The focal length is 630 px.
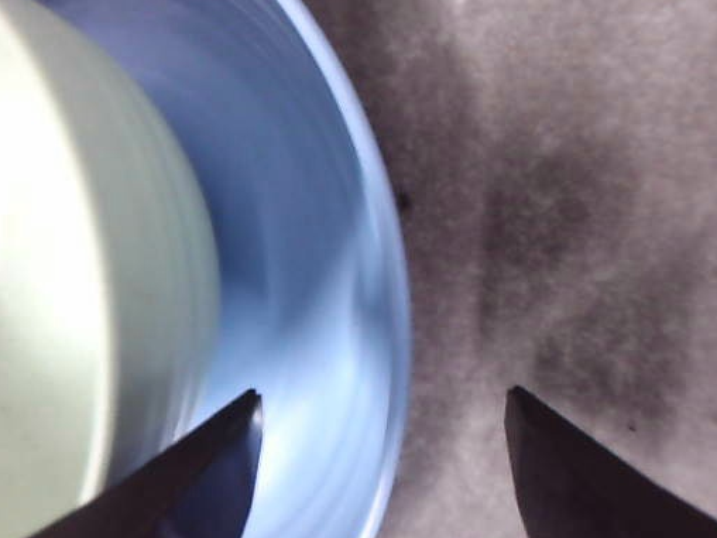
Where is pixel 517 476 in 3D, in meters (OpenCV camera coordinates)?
(0.028, 0.036, 0.112)

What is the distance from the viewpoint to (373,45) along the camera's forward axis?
13.6 centimetres

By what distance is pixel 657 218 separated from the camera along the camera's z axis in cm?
11.5

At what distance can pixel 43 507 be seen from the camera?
137 millimetres

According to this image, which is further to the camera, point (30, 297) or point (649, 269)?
point (30, 297)

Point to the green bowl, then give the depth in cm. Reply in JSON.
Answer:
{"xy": [31, 274], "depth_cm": 16.8}

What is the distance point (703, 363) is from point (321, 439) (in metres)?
0.079

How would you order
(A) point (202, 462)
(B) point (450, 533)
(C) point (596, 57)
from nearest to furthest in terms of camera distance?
1. (A) point (202, 462)
2. (C) point (596, 57)
3. (B) point (450, 533)

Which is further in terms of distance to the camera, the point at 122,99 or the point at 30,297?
the point at 30,297

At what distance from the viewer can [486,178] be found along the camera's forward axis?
0.128 meters

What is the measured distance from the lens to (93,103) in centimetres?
10.0

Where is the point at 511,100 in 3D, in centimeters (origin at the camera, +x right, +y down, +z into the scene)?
(3.0, -3.3, 12.4)

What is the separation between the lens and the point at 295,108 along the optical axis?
13.3cm

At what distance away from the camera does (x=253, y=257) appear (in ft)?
0.475

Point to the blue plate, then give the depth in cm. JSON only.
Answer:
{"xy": [319, 274], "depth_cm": 13.8}

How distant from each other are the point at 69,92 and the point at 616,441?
0.372 ft

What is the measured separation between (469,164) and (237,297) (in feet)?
0.200

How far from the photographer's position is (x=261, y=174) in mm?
141

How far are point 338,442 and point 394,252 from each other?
0.051 m
